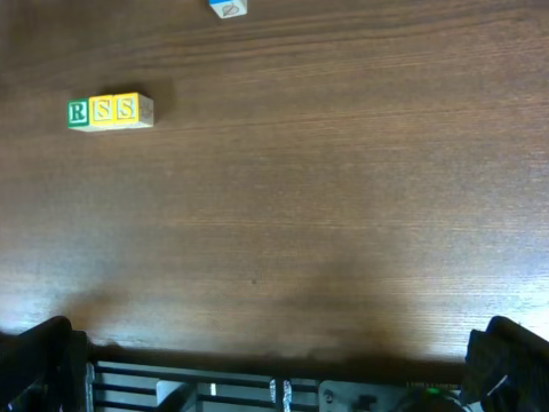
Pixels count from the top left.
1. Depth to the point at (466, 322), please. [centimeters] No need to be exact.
Somewhere near 35 cm.
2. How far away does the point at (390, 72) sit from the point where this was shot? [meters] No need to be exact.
0.36 m or so.
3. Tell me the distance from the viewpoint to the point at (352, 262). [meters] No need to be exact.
Depth: 0.37 m.
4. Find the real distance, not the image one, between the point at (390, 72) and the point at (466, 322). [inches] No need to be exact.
Best guess: 10 in.
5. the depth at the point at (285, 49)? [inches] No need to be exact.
Approximately 15 in.
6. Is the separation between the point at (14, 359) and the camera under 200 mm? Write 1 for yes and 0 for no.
1
